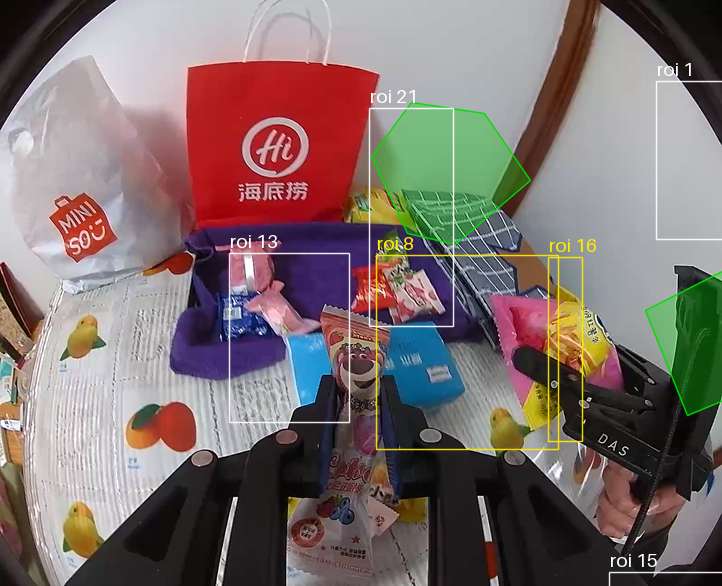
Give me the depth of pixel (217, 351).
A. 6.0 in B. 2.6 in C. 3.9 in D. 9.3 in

D. 9.3 in

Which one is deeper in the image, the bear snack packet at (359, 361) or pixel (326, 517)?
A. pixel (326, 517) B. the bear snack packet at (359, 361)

B. the bear snack packet at (359, 361)

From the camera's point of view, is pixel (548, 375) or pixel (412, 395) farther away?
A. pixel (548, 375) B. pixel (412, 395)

B. pixel (412, 395)

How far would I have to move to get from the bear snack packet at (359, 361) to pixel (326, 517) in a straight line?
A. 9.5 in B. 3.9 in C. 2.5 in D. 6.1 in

C. 2.5 in

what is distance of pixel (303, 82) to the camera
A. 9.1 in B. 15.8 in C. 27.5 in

A. 9.1 in

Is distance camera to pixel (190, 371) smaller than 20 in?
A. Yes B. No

A. Yes

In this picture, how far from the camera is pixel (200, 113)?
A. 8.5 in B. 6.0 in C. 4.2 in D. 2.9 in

A. 8.5 in

